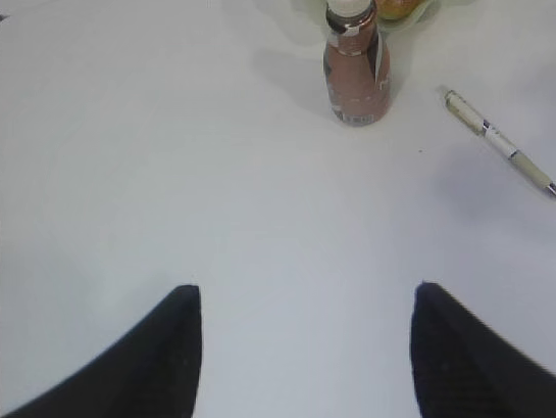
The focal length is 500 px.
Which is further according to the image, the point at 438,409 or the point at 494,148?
the point at 494,148

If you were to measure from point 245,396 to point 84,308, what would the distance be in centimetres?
17.8

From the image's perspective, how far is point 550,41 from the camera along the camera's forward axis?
0.469 metres

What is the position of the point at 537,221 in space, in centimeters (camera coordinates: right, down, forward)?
(22.0, 1.0, 42.3)

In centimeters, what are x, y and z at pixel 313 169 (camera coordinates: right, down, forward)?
(3.4, -3.8, 48.2)

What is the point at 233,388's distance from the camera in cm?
43.7

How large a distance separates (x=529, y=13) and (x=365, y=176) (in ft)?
0.760

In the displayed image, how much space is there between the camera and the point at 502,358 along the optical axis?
3.34 inches

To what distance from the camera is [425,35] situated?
500 mm

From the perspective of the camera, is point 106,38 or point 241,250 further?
point 106,38

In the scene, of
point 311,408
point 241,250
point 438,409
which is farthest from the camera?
point 241,250

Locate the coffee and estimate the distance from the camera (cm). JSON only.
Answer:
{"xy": [356, 51], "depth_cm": 38.3}

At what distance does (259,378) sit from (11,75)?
17.95 inches

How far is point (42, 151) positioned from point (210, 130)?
0.627 feet

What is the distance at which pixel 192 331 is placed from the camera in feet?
0.363

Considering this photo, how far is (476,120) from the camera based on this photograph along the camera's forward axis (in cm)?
45.2

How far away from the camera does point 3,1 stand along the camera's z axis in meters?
0.646

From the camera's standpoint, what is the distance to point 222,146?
0.511m
